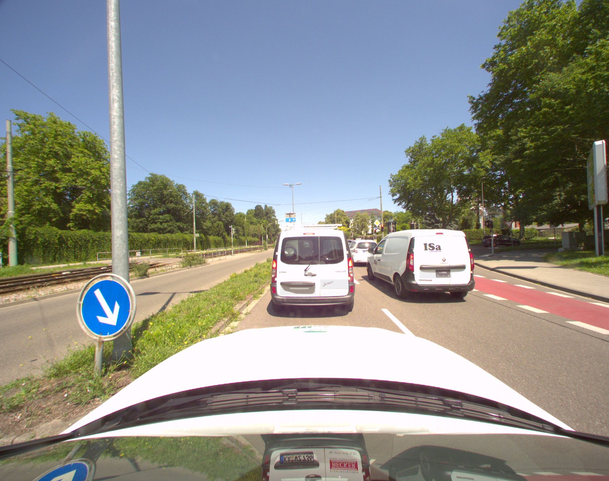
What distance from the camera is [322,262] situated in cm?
450

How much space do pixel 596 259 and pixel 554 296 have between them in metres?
7.43

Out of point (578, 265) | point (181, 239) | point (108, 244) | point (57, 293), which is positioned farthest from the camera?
point (181, 239)

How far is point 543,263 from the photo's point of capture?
36.8 feet

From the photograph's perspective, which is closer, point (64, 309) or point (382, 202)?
point (64, 309)

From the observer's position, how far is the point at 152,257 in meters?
29.3

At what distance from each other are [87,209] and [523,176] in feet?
122

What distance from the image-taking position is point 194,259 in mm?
15686

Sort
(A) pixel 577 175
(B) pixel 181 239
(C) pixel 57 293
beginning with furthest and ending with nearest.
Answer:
(B) pixel 181 239, (A) pixel 577 175, (C) pixel 57 293

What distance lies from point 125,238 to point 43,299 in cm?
2388

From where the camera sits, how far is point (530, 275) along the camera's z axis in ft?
27.6

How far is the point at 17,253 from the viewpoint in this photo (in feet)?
53.8

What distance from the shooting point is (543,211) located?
15.5 meters

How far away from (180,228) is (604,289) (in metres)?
48.8

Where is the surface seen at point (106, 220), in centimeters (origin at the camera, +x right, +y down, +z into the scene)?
(-2215, -201, 2492)

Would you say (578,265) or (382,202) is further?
(382,202)

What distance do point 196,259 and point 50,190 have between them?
20.3 m

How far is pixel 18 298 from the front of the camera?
7.21 meters

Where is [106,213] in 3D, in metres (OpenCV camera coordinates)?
(-22.52, -2.77, 25.38)

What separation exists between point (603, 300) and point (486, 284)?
7.75 ft

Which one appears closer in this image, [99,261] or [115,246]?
[99,261]

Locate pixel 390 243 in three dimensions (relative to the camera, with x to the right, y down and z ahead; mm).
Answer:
(2403, 126, 6714)

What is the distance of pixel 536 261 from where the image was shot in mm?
12196
